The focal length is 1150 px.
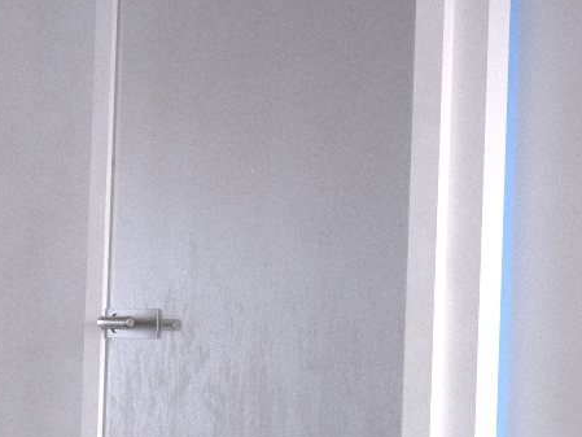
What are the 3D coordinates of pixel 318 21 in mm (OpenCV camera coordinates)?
(49, -351, 2111)

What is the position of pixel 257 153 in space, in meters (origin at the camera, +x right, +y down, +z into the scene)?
(-0.06, -0.12, 2.18)

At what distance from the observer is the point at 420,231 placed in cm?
188

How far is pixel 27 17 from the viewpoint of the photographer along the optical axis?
314 cm

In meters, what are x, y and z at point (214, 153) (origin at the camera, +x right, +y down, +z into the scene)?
(-0.15, -0.12, 2.26)

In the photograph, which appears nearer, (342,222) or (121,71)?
(342,222)

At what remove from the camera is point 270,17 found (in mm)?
2197

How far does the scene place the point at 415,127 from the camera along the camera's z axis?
6.29ft

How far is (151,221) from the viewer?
2378 mm

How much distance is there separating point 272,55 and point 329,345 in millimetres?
562

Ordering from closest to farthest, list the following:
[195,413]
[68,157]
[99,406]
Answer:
1. [195,413]
2. [99,406]
3. [68,157]

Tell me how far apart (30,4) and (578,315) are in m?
1.91

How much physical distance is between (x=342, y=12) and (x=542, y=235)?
1.79 feet

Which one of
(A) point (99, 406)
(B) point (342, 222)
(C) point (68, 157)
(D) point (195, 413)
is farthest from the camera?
(C) point (68, 157)

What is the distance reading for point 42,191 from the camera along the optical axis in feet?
9.88

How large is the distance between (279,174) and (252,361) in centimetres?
35

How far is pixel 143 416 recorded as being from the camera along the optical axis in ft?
7.65

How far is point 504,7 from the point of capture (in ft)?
6.23

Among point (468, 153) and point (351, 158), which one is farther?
point (351, 158)

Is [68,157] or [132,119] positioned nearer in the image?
[132,119]

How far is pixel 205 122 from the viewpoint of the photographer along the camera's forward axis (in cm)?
229

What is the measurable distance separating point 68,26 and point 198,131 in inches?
33.2

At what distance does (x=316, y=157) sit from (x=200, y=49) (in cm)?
40
